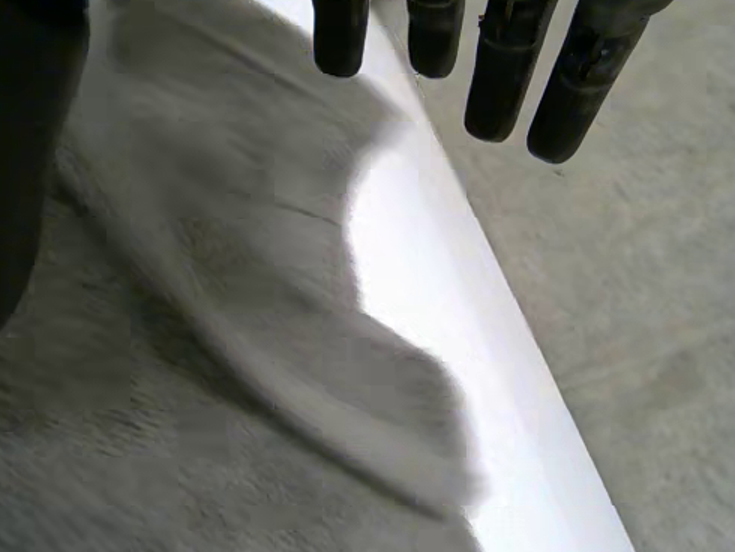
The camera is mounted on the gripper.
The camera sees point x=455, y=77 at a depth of 739 mm.
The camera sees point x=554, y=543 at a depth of 399 mm.
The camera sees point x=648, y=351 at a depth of 584 mm.
